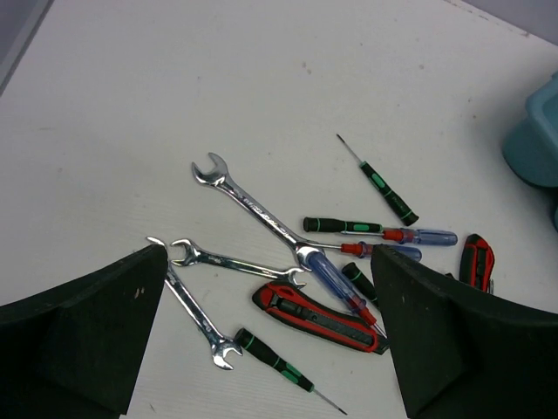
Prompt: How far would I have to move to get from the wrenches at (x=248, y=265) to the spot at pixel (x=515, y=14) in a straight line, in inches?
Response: Approx. 23.5 in.

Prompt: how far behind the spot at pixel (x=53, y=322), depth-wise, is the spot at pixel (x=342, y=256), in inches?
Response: Approx. 12.6 in.

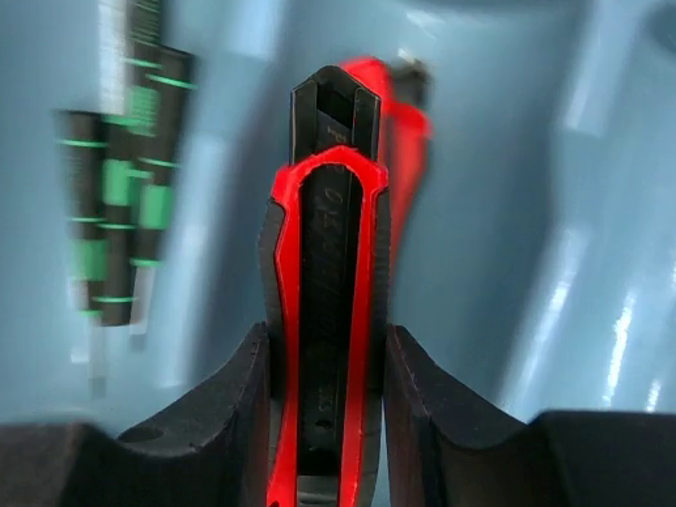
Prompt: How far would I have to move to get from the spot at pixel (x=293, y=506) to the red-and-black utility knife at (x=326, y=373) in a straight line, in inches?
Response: Approx. 1.5 in.

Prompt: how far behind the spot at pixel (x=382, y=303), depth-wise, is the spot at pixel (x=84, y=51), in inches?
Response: Approx. 4.1 in.

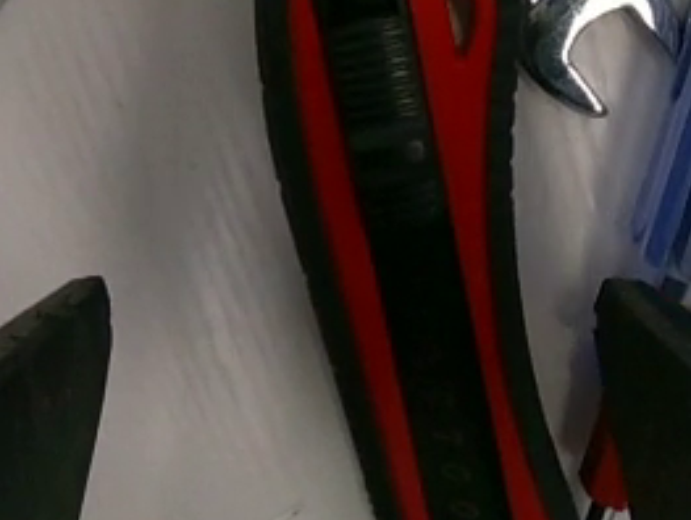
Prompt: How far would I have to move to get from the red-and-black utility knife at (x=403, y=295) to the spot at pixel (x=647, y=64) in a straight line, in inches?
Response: Approx. 2.1 in.

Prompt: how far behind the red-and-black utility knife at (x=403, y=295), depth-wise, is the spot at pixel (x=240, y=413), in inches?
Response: Approx. 1.3 in.

